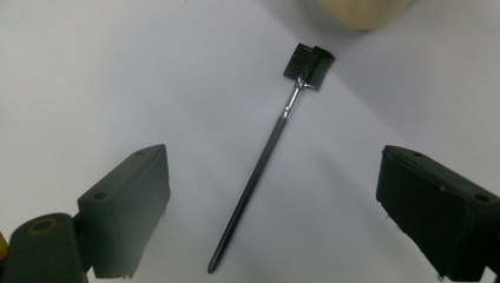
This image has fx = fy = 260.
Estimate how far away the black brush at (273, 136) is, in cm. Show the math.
Real size: about 16.2 cm
Opposite edges: (208, 268), (318, 47)
Size in the image = sqrt((318 - 208)^2 + (268 - 47)^2) = 247 px
Distance from the camera = focal length * real size / size in the image = 260 * 16.2 / 247 = 17.1 cm
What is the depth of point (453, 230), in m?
0.065
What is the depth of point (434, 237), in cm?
7.2
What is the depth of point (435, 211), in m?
0.070
